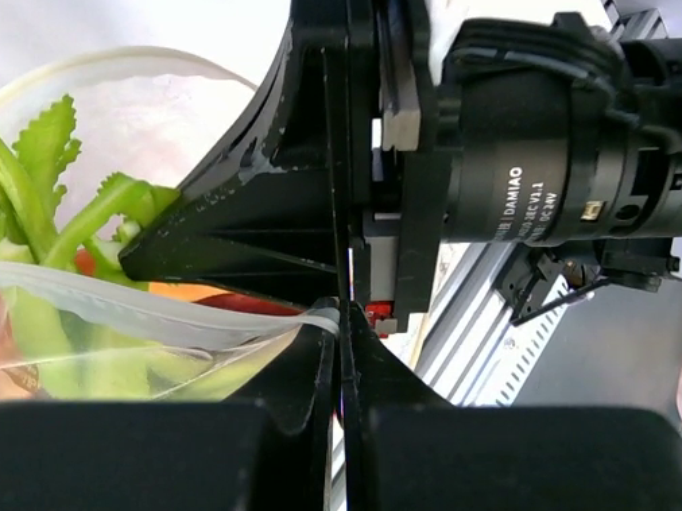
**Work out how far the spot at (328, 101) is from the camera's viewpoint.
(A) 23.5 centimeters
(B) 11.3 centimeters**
B

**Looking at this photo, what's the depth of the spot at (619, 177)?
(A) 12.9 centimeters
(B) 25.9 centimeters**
A

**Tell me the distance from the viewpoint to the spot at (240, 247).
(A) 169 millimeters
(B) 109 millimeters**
A

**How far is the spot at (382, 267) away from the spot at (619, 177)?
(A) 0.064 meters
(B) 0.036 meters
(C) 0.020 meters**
A

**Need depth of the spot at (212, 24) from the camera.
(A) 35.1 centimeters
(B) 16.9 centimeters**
A

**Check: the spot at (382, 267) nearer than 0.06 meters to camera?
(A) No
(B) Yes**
A

